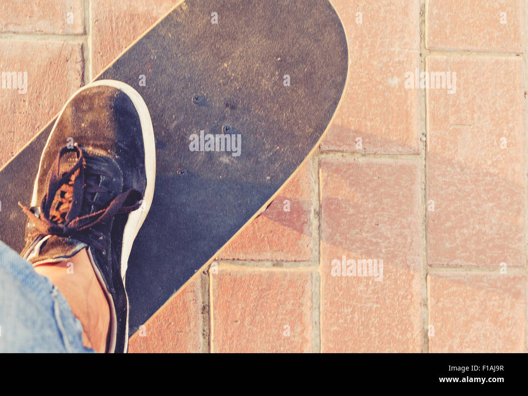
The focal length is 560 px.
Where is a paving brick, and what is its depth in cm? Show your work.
Position in the image: (378, 236)
Edges: (368, 160), (372, 350)
Size in pixels = sqrt((372 - 368)^2 + (350 - 160)^2) = 190 px
Actual size: about 20.0 cm
Distance = focal length * actual size / size in pixels = 560 * 20.0 / 190 = 58.9 cm
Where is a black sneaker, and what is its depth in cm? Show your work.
Position in the image: (95, 189)
Edges: (102, 80), (108, 350)
Size in pixels = sqrt((108 - 102)^2 + (350 - 80)^2) = 270 px
Actual size: about 25.6 cm
Distance = focal length * actual size / size in pixels = 560 * 25.6 / 270 = 53.1 cm
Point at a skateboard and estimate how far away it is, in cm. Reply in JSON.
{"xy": [209, 121], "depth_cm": 54.1}
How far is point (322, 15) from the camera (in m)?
0.534
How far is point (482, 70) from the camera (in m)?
0.603
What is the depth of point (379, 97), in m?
0.592
